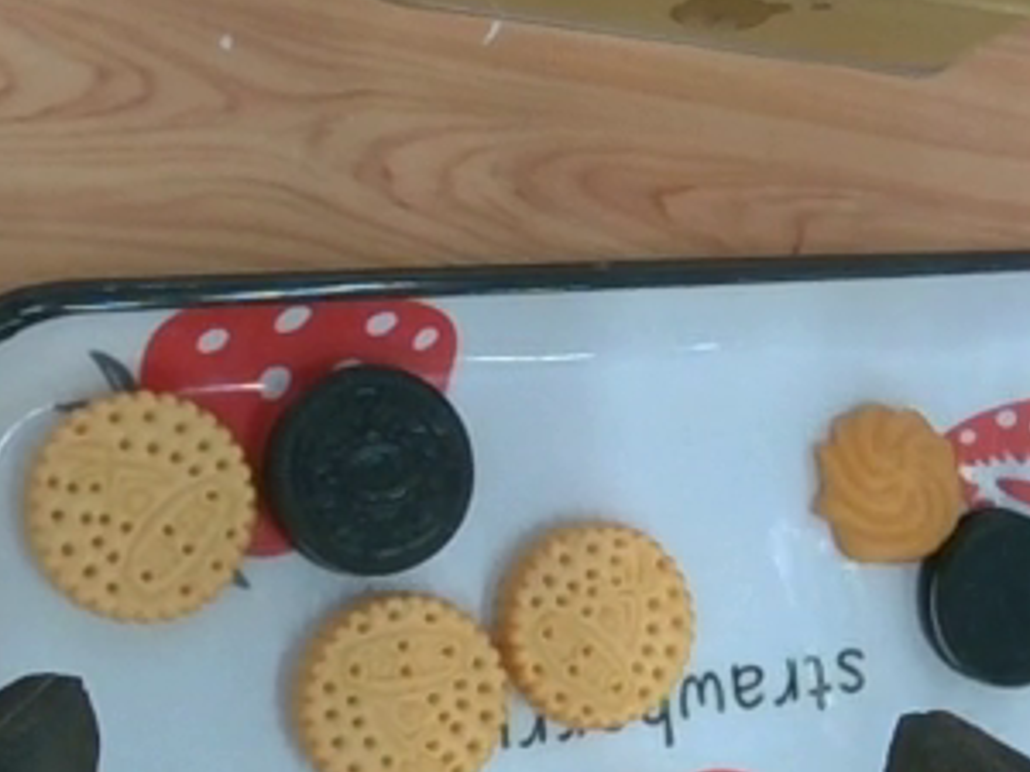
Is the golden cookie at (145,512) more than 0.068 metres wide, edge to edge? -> nope
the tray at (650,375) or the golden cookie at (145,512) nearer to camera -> That's the golden cookie.
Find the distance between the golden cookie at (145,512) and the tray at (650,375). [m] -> I get 0.127 metres.
